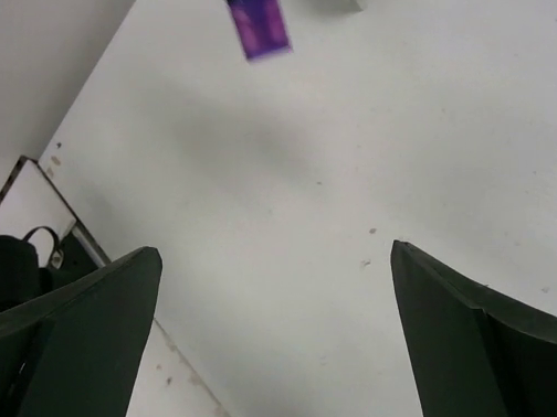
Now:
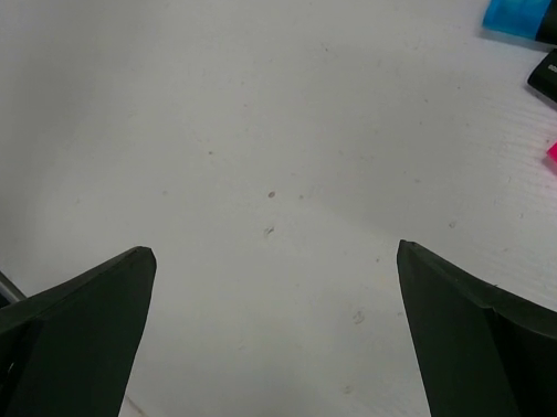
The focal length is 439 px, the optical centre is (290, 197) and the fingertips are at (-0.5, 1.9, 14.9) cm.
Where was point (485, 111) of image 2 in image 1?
out of view
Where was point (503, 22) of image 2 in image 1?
out of view
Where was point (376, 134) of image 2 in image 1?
[481, 194]
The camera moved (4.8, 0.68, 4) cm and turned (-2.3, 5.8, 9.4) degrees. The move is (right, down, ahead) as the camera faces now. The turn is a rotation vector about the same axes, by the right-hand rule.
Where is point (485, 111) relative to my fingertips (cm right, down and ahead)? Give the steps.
Same point in image 1: out of view, so can't triangulate
Estimated depth ≈ 26.7 cm
Right of the camera ≈ 12.0 cm
Down from the camera ≈ -5.3 cm
Offset = (right, down, depth) − fingertips = (12.0, -5.3, 26.7) − (-0.5, 1.9, 14.9) = (12.5, -7.2, 11.8) cm
Between the fingers? no
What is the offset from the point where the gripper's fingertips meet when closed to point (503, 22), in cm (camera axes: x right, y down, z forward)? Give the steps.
Same point in image 1: out of view, so can't triangulate
Estimated depth ≈ 25.7 cm
Right of the camera ≈ 12.6 cm
Down from the camera ≈ -10.4 cm
Offset = (right, down, depth) − fingertips = (12.6, -10.4, 25.7) − (-0.5, 1.9, 14.9) = (13.1, -12.3, 10.8) cm
Between the fingers? no
